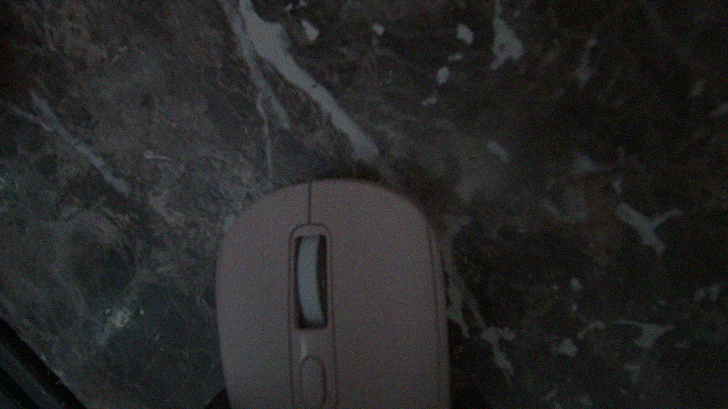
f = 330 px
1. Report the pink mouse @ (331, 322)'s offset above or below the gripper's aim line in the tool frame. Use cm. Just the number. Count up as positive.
3.5
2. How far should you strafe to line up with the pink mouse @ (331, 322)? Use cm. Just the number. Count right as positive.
-0.4
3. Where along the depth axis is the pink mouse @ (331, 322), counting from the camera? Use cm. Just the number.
7.4
